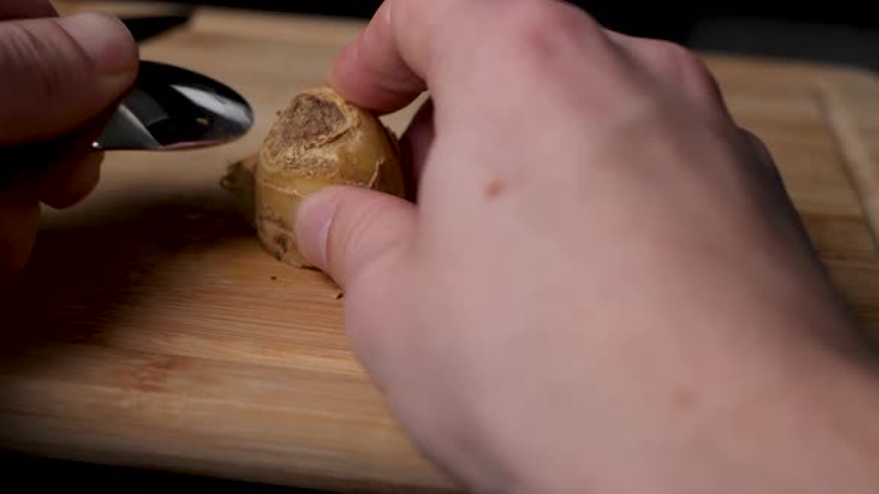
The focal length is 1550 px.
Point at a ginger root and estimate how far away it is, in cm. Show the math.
Position in the image: (313, 164)
Edges: (252, 215), (373, 115)
Apparent size = √((373 − 252)² + (215 − 115)²) = 157 px
Physical size ≈ 3.5 cm
Distance = focal length × physical size / apparent size = 1550 × 3.5 / 157 = 34.6 cm
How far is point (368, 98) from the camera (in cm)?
35.2
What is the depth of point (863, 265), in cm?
36.3
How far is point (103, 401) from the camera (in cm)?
30.0
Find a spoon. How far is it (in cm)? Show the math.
Position in the image: (175, 112)
Edges: (109, 121), (249, 106)
Apparent size = √((249 − 109)² + (121 − 106)²) = 141 px
Physical size ≈ 3.2 cm
Distance = focal length × physical size / apparent size = 1550 × 3.2 / 141 = 35.2 cm
